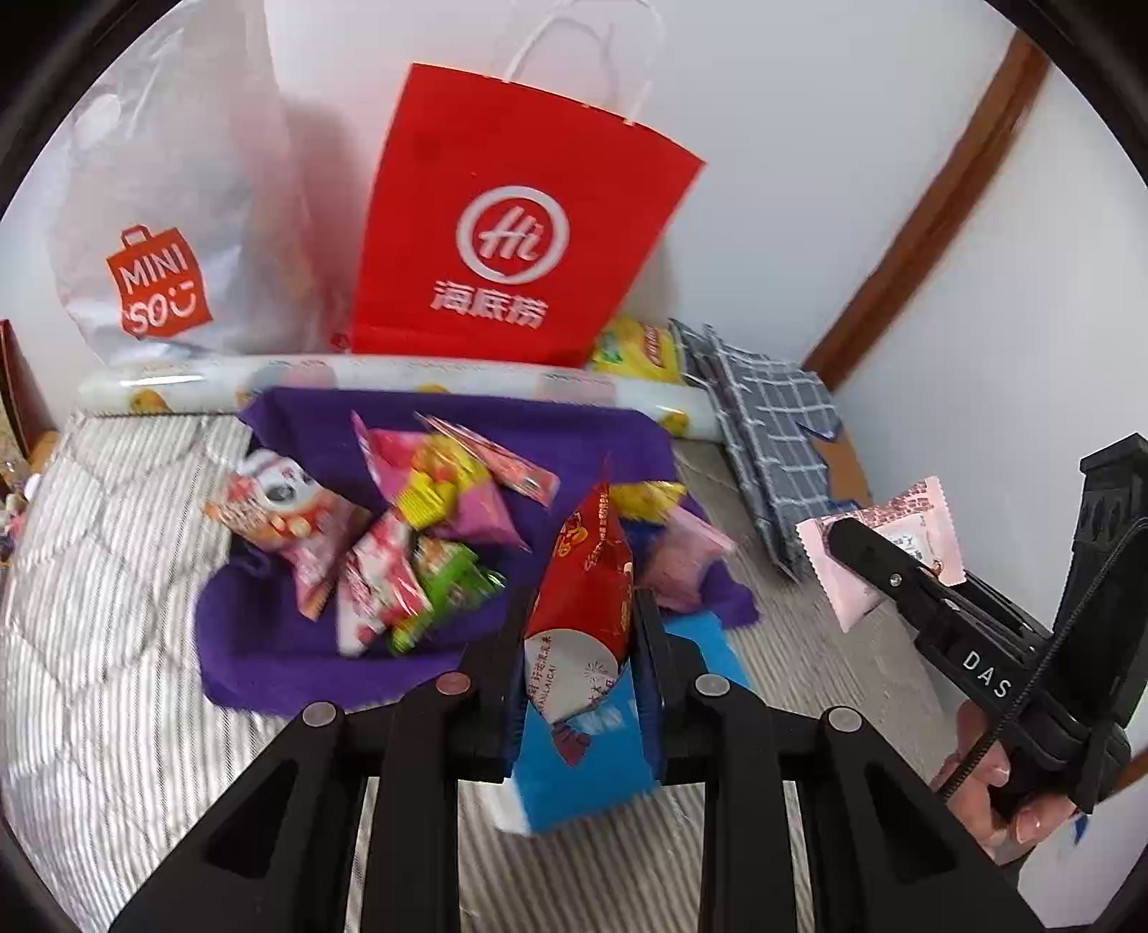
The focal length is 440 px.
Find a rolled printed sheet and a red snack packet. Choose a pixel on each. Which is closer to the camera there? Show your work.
Rolled printed sheet: pixel (374, 377), depth ≈ 30.1 cm
Red snack packet: pixel (585, 568), depth ≈ 10.5 cm
Depths: 10.5 < 30.1
Closer: red snack packet
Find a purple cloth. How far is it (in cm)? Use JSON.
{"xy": [302, 646], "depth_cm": 19.8}
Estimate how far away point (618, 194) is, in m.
0.283
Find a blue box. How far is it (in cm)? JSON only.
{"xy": [596, 769], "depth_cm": 17.2}
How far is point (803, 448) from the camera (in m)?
0.518
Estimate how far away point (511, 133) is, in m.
0.229
